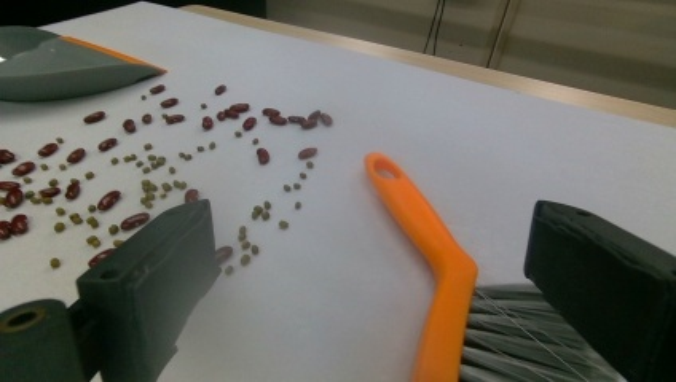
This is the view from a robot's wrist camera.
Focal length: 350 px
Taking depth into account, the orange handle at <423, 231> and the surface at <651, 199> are seventeen centimetres apart.
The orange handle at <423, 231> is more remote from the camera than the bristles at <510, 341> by five centimetres.
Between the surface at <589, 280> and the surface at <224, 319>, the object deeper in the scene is the surface at <224, 319>.
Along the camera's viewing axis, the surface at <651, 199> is twenty-four centimetres out.
